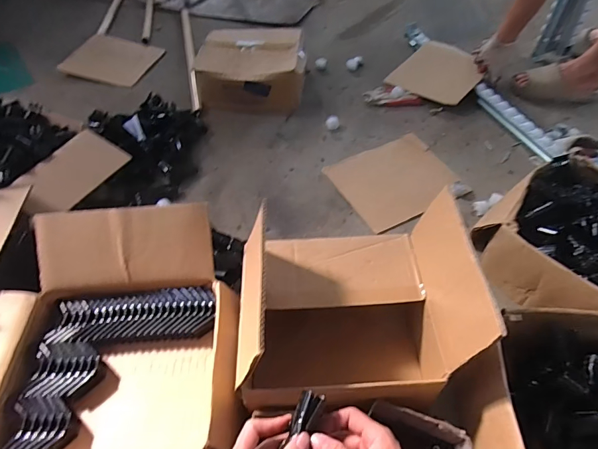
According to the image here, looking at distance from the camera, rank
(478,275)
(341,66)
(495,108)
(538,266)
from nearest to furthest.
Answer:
(478,275) → (538,266) → (495,108) → (341,66)

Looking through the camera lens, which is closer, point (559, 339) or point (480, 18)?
point (559, 339)

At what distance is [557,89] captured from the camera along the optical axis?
1.206m

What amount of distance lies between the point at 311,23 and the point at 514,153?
95.0 centimetres

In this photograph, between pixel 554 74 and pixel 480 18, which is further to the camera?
pixel 480 18

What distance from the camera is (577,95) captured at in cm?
121.4

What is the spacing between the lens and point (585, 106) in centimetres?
123.8

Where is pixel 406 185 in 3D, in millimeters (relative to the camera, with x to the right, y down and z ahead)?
(276, -100, 1022)

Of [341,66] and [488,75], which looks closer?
[488,75]

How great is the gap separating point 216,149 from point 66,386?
0.708 metres

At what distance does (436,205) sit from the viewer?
66.2 centimetres

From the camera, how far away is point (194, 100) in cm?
128.1

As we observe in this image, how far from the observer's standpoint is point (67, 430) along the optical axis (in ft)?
1.961

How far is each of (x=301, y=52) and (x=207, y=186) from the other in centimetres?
56.1

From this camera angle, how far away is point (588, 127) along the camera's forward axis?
3.908ft

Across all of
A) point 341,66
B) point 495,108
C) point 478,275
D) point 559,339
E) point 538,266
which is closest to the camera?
point 478,275

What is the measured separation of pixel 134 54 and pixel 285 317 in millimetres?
1187

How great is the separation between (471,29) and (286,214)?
3.540 feet

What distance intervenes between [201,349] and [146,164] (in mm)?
597

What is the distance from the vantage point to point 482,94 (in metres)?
1.200

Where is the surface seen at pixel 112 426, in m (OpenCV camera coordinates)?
(-0.287, 0.309, 0.612)

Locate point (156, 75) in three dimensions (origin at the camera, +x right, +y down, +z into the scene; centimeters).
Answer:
(-49.4, -51.7, 138.4)

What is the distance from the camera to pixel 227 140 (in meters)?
1.165
